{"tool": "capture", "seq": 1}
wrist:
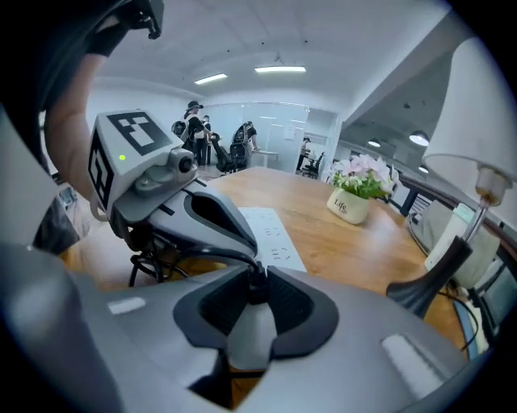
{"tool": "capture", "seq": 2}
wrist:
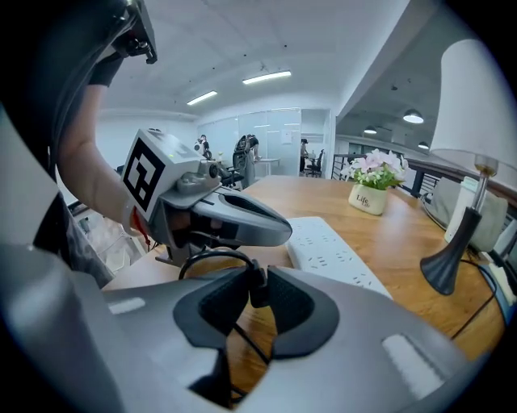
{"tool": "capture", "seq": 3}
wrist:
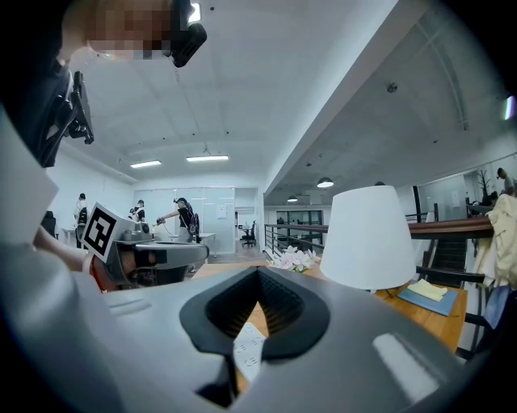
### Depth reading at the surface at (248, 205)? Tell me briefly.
Close to 4.974 meters.

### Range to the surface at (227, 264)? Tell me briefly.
Approximately 0.839 meters.

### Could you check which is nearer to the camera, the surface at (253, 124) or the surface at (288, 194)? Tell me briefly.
The surface at (253, 124), I think.

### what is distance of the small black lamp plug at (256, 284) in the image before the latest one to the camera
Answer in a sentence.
The small black lamp plug at (256, 284) in the image before the latest one sits about 0.096 meters away.

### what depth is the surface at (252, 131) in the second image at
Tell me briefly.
Around 3.754 meters.

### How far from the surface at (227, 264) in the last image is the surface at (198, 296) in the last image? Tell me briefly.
0.895 meters or so.

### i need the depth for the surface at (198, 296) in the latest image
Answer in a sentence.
I'd estimate 0.052 meters.

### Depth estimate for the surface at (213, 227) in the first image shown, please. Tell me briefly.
Roughly 0.108 meters from the viewpoint.

